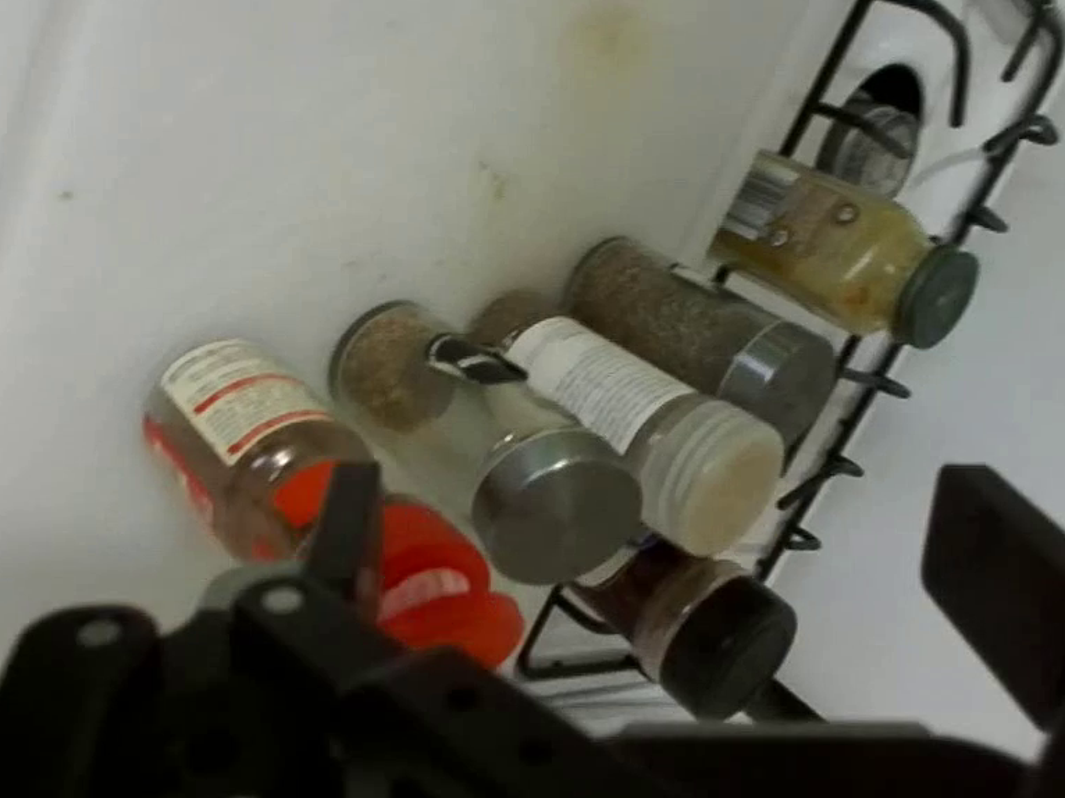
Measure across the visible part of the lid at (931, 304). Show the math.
Real size ≈ 4.1 cm
Edges: (911, 346), (959, 249)
Size in pixels = sqrt((959 - 911)^2 + (346 - 249)^2) = 108 px
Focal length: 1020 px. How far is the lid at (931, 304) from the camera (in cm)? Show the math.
Distance from the camera = focal length * real size / size in pixels = 1020 * 4.1 / 108 = 38.7 cm
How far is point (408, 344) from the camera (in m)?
0.300
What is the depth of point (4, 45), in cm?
22.2
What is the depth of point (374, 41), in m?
0.274
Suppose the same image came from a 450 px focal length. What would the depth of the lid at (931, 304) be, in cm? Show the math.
Distance from the camera = focal length * real size / size in pixels = 450 * 4.1 / 108 = 17.1 cm
